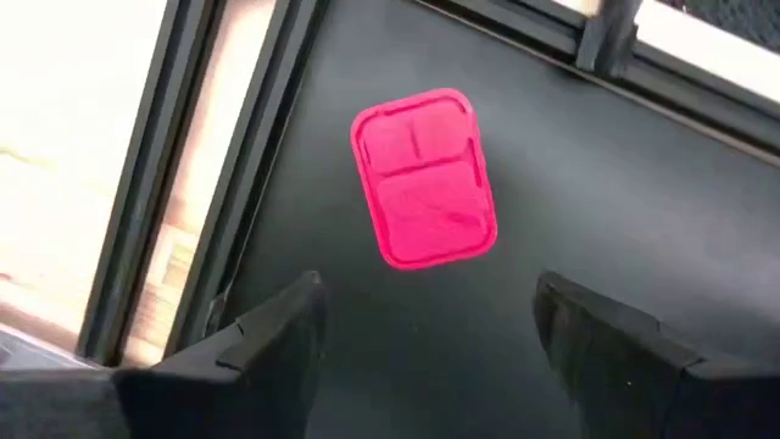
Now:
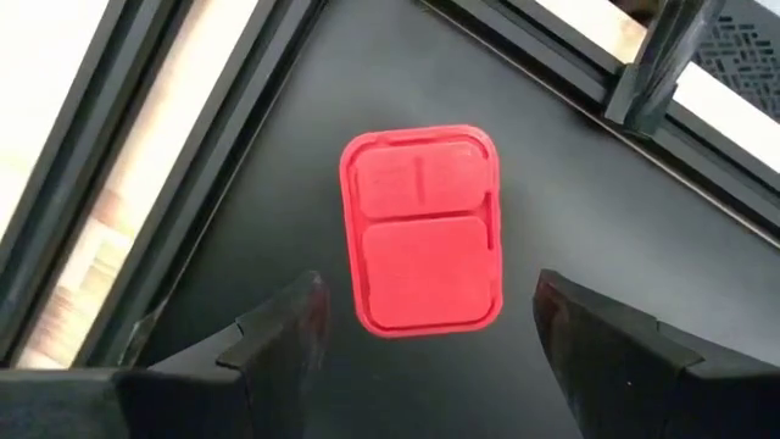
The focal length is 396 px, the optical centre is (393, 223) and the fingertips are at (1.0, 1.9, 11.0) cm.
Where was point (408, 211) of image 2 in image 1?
[408, 164]
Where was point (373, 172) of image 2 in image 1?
[376, 138]
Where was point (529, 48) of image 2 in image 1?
[502, 18]
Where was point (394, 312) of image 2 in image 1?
[409, 248]
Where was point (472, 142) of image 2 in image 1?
[452, 101]
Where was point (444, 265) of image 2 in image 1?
[444, 204]
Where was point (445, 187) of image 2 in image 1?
[434, 140]
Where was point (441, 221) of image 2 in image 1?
[436, 169]
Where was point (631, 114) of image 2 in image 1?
[601, 58]
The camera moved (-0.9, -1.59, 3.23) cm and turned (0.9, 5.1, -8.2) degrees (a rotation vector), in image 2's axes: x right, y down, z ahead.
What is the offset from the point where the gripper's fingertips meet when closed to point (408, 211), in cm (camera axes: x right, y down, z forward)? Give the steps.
In image 1: (408, 164)
Lens distortion: small
With the camera's turn undone = (408, 164) rotated by (-0.9, -5.1, 8.2) degrees = (381, 171)
Disparity in y = 171 - 211 = -40 px
Pixels from centre = 171 - 223 = -52 px
Depth = (focal length * move down - pixels from centre * move ahead) / disparity = (396 * (-1.59) - (-52) * 3.23) / (-40) = (-629.64 - (-167.96)) / (-40) = -461.68 / (-40) = 11.5 cm
Right of the camera = (x - centre x) * depth / focal length = (408 - 393) * 11.5 / 396 = 0.4 cm
Down from the camera = (y - centre y) * depth / focal length = (211 - 223) * 11.5 / 396 = -0.3 cm
From the fingertips = (right, down, depth) - fingertips = (0.4, -0.3, 11.5) - (1.0, 1.9, 11.0) = (-0.6, -2.2, 0.5) cm
Between the fingers? no
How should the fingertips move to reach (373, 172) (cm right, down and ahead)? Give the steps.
In image 1: (376, 138)
Lens distortion: small
With the camera's turn undone = (376, 138) rotated by (-0.9, -5.1, 8.2) degrees = (353, 140)
Disparity in y = 140 - 172 = -32 px
Pixels from centre = 140 - 223 = -83 px
Depth = (focal length * move down - pixels from centre * move ahead) / disparity = (396 * (-1.59) - (-83) * 3.23) / (-32) = (-629.64 - (-268.09)) / (-32) = -361.55 / (-32) = 11.3 cm
Right of the camera = (x - centre x) * depth / focal length = (373 - 393) * 11.3 / 396 = -0.6 cm
Down from the camera = (y - centre y) * depth / focal length = (172 - 223) * 11.3 / 396 = -1.5 cm
From the fingertips = (right, down, depth) - fingertips = (-0.6, -1.5, 11.3) - (1.0, 1.9, 11.0) = (-1.6, -3.4, 0.3) cm
Between the fingers? no
